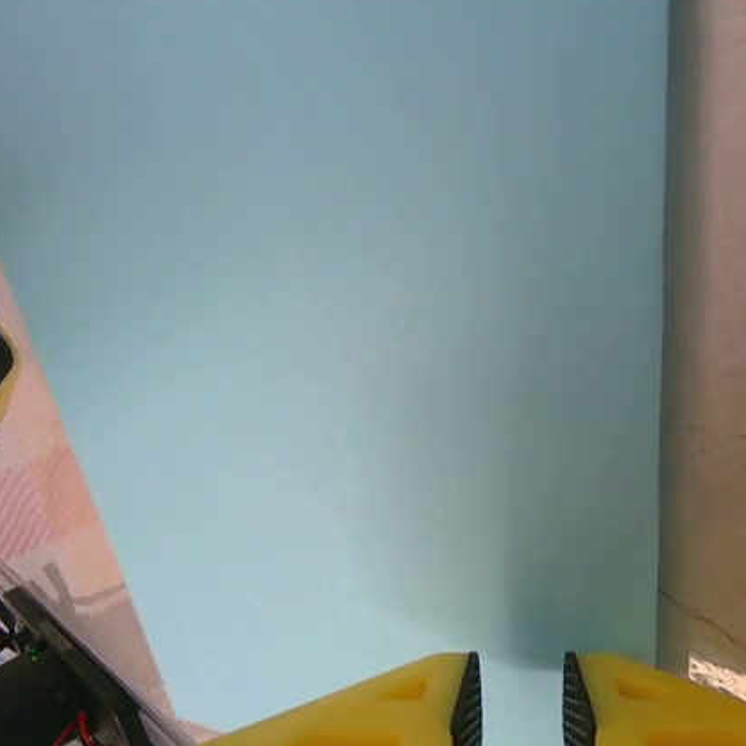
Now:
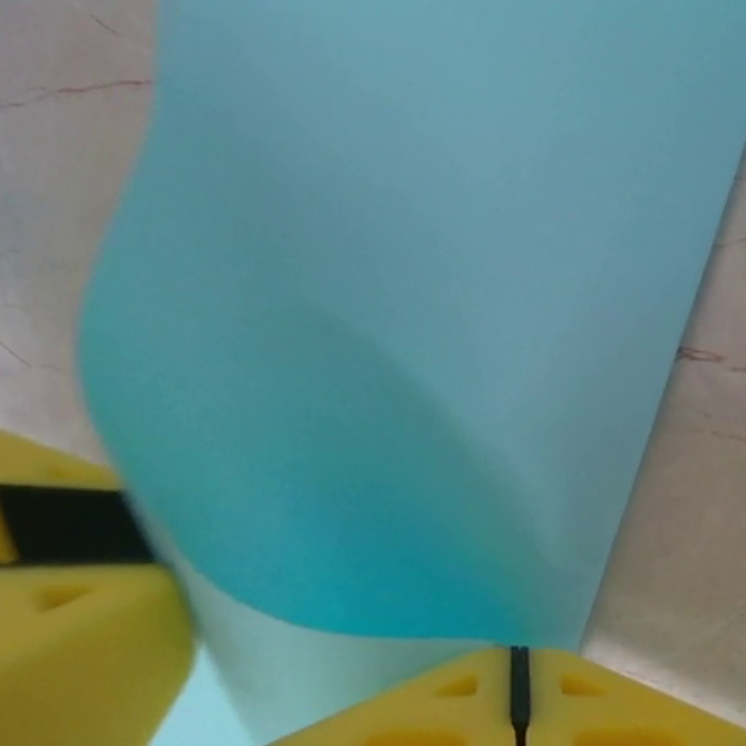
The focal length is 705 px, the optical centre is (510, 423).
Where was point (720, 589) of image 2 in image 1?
out of view
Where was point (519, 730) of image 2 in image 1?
on the gripper
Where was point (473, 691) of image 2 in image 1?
on the gripper
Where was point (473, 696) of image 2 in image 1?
on the gripper
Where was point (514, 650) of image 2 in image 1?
on the gripper
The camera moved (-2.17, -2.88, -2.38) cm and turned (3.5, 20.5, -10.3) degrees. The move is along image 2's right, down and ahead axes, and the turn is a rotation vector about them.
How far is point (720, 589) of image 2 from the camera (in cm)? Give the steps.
Same point in image 1: out of view, so can't triangulate
Depth ≈ 9.6 cm
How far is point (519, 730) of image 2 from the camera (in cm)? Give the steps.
Same point in image 1: it moves with the camera, so can't triangulate
Depth ≈ 6.8 cm
